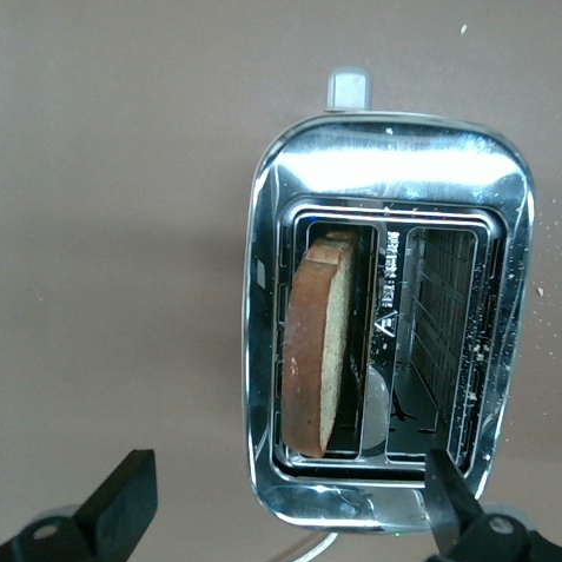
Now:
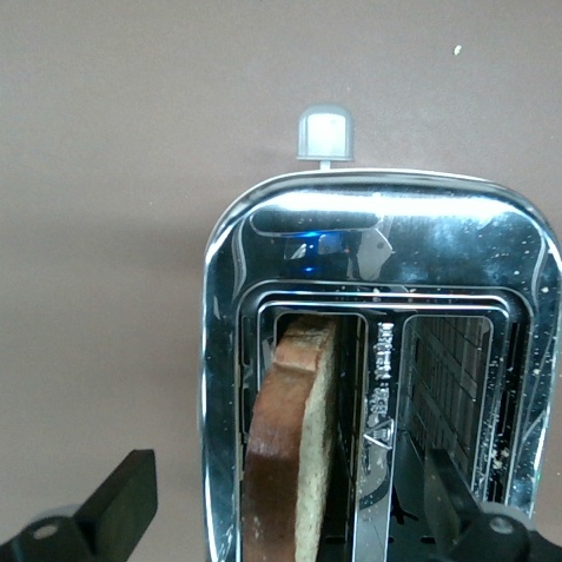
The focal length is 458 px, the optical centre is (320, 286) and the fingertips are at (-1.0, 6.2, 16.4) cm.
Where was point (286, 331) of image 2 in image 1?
[315, 241]
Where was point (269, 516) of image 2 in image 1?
[303, 357]
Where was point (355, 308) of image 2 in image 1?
[369, 220]
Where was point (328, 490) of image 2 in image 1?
[343, 379]
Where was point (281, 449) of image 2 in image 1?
[313, 309]
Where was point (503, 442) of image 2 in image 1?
[485, 338]
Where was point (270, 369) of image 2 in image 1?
[303, 262]
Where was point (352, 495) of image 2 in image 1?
[362, 385]
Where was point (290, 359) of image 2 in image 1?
[318, 257]
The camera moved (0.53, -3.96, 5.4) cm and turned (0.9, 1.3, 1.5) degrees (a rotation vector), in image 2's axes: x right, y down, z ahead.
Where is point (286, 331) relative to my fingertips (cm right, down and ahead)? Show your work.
Same point in image 1: (315, 241)
Lens distortion: small
With the camera's turn undone = (315, 241) rotated by (-0.9, -1.3, -1.5) degrees = (304, 249)
Shift in y = 249 − 331 = -82 px
Pixels from centre = 249 − 286 = -37 px
Depth = (focal length × move down − pixels from centre × move ahead) / shift = (458 × (-3.96) − (-37) × 5.4) / (-82) = (-1813.68 − (-199.8)) / (-82) = -1613.88 / (-82) = 19.7 cm
Right of the camera = (x − centre x) × depth / focal length = (286 − 320) × 19.7 / 458 = -1.5 cm
Down from the camera = (y − centre y) × depth / focal length = (331 − 286) × 19.7 / 458 = 1.9 cm
Offset = (right, down, depth) − fingertips = (-1.5, 1.9, 19.7) − (-1.0, 6.2, 16.4) = (-0.5, -4.3, 3.3) cm
Is that point where the fingertips would close? no
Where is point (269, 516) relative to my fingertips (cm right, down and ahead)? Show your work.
Same point in image 1: (303, 357)
Lens distortion: small
With the camera's turn undone = (303, 357) rotated by (-0.9, -1.3, -1.5) degrees = (294, 365)
Shift in y = 365 − 516 = -151 px
Pixels from centre = 365 − 286 = 79 px
Depth = (focal length × move down − pixels from centre × move ahead) / shift = (458 × (-3.96) − 79 × 5.4) / (-151) = (-1813.68 − 426.6) / (-151) = -2240.28 / (-151) = 14.8 cm
Right of the camera = (x − centre x) × depth / focal length = (269 − 320) × 14.8 / 458 = -1.6 cm
Down from the camera = (y − centre y) × depth / focal length = (516 − 286) × 14.8 / 458 = 7.4 cm
Offset = (right, down, depth) − fingertips = (-1.6, 7.4, 14.8) − (-1.0, 6.2, 16.4) = (-0.6, 1.2, -1.6) cm
Is that point where the fingertips would close? maybe
